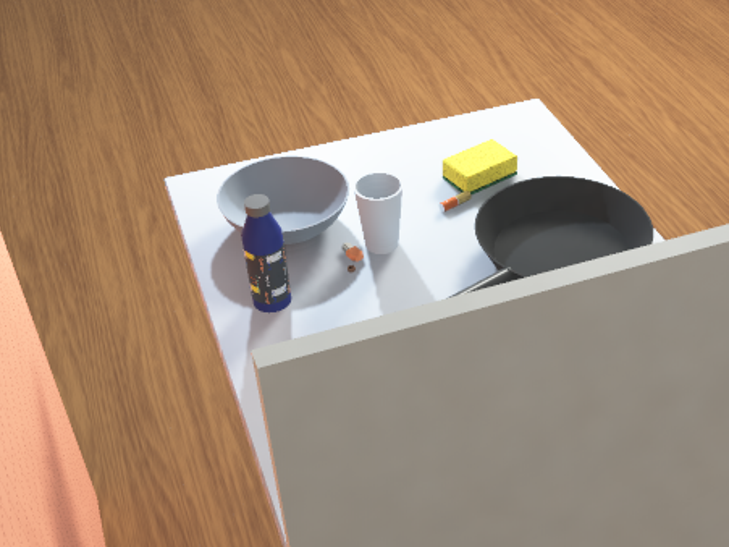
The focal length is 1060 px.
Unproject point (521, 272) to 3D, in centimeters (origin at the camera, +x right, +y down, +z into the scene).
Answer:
(20.9, -0.1, 139.5)

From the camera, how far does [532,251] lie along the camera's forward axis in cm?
142.8

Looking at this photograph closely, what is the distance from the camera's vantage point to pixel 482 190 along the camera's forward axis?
1.552 meters

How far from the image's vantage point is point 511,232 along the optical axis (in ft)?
4.804

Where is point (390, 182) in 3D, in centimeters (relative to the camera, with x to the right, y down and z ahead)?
(3.5, -12.3, 143.1)

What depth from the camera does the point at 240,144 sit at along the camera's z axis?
2912mm

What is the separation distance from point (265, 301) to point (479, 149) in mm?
428

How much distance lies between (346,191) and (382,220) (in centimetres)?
9.8

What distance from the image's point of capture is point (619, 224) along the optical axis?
145.1cm

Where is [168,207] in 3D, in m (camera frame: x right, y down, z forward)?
(-0.487, -0.164, 2.703)

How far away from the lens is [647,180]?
8.781 feet

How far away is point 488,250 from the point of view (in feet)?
4.632

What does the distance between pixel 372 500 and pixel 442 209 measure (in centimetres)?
70.1

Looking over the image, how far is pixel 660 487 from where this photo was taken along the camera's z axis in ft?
3.325

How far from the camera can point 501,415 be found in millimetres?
868

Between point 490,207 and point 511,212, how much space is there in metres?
0.041

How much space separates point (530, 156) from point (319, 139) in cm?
136.1
